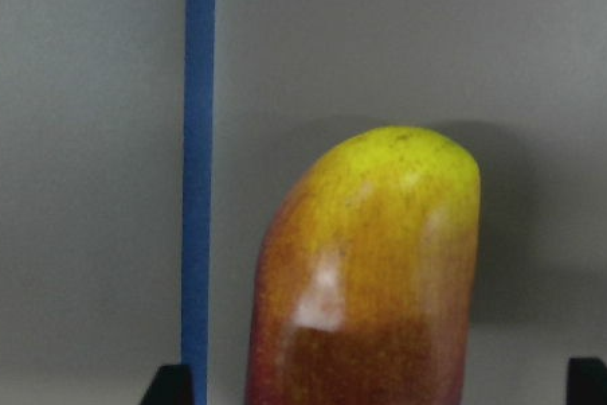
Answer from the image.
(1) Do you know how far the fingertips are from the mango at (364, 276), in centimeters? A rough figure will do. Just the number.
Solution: 3
